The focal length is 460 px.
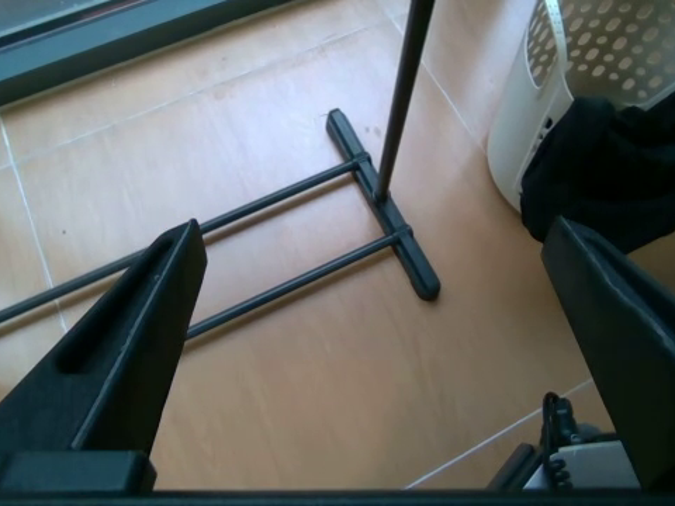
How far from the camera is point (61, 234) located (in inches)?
30.49

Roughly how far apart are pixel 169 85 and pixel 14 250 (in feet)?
1.29

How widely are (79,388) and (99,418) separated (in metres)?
0.01

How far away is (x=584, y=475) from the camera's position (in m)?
0.46

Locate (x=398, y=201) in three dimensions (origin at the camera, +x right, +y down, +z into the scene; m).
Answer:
(0.109, -0.091, 0.812)

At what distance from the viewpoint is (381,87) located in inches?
34.55

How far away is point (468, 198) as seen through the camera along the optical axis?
0.82 metres

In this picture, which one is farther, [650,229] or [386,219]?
[386,219]

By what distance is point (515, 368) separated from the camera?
0.73 meters

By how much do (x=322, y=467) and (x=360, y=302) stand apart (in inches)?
9.95

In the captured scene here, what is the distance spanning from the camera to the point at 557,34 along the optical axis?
19.74 inches

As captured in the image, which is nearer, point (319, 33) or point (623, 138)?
point (623, 138)

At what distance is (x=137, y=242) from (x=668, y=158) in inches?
29.99

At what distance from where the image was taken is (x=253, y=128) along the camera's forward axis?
844mm

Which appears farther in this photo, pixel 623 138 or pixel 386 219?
pixel 386 219

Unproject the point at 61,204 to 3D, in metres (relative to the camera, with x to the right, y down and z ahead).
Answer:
(-0.469, -0.083, 0.790)

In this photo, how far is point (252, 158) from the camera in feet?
2.71

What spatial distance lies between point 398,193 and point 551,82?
1.080ft

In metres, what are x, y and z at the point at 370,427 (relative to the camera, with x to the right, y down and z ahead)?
(0.050, 0.262, 0.691)

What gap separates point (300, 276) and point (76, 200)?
0.41 meters

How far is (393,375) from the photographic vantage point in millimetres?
718
